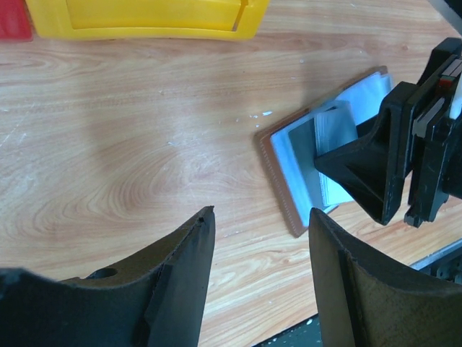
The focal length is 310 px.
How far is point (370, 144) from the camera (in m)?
0.20
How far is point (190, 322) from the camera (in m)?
0.10
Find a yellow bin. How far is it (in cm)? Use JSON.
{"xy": [89, 19], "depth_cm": 15.0}
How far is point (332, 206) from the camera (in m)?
0.29
